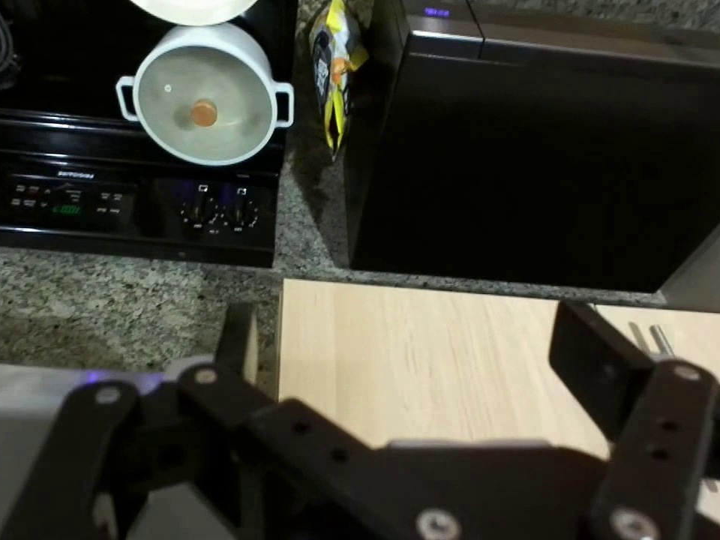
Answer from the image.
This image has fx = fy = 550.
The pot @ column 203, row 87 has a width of 24.2 centimeters.
